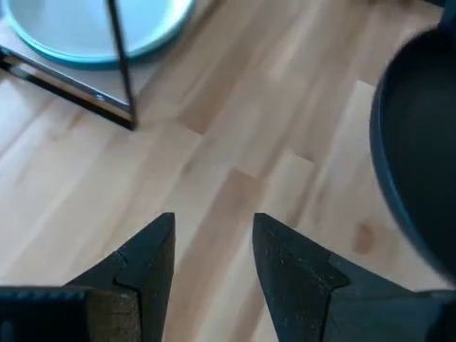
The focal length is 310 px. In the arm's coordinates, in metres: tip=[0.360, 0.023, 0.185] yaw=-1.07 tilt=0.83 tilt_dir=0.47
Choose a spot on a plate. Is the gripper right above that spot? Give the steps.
Plate: at (65, 27)
Where the gripper would land: (194, 292)
Gap right in the image ≈ -0.136 m
Gap up in the image ≈ 0.245 m
Image right, in the arm's axes = (cos(yaw), sin(yaw)) = (cos(-1.07), sin(-1.07)) = (0.480, -0.877)
Image up, in the arm's axes = (-sin(yaw), cos(yaw)) = (0.877, 0.480)
Move = gap right * image right + gap up * image up = -0.136 * (0.480, -0.877) + 0.245 * (0.877, 0.480) = (0.150, 0.237) m
Target = tip + move = (0.360, 0.023) + (0.150, 0.237) = (0.510, 0.260) m
Length of the move = sqrt(0.150^2 + 0.237^2) = 0.280 m
Lined up (within 0.02 m)? 0.280 >= 0.02, so no
